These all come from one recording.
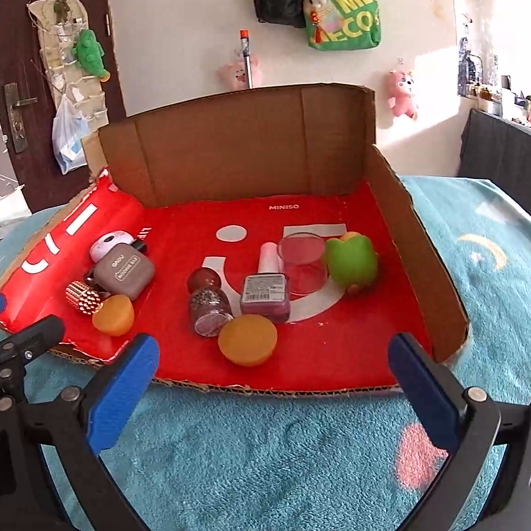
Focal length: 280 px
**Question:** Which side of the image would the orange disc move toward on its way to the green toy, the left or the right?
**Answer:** left

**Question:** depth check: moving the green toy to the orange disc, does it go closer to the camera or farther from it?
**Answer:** closer

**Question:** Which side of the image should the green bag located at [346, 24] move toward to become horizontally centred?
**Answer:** left

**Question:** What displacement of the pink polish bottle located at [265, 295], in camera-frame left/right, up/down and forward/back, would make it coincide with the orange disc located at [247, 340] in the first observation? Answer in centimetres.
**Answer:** 1.1 left, 2.5 down and 2.4 back

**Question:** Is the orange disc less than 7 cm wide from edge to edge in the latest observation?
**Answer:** Yes

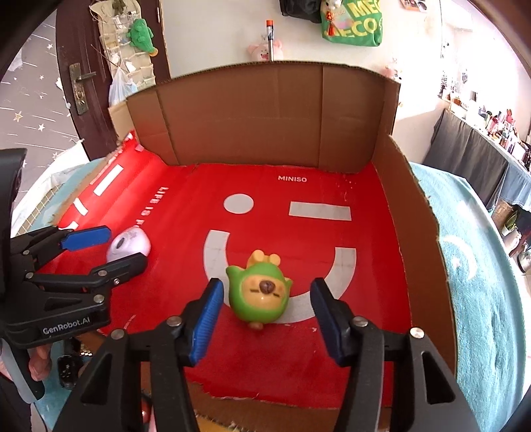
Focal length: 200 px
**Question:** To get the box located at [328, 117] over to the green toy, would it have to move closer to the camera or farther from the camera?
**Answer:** closer

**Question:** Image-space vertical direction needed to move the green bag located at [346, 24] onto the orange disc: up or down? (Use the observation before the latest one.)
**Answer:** down

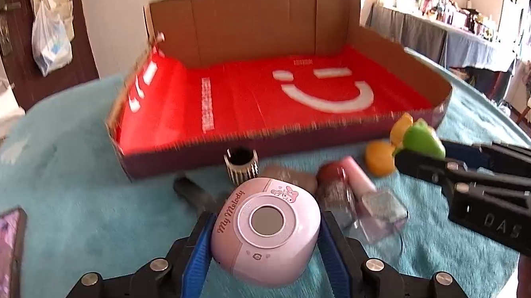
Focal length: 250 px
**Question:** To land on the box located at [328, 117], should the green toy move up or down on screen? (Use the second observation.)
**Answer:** up

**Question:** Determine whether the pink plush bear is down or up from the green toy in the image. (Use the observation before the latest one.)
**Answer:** up

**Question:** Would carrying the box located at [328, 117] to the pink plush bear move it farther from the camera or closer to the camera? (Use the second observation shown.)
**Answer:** farther

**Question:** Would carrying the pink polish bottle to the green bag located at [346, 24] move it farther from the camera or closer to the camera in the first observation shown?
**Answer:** farther

